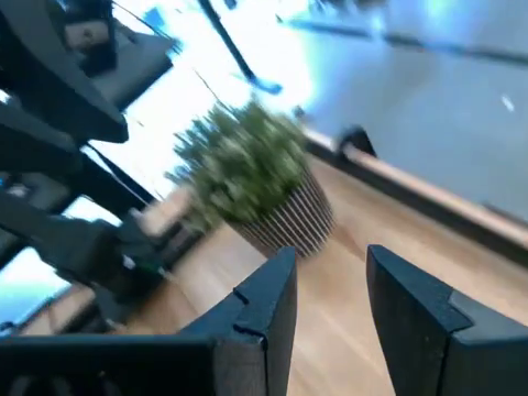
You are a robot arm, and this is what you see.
Q: How far do I need to slide sideways to line up with the ribbed pot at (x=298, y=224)? I need it in inches.
A: left 0.6 inches
Q: So how far away from us is the ribbed pot in this picture? I need it in inches.
A: 17.9 inches
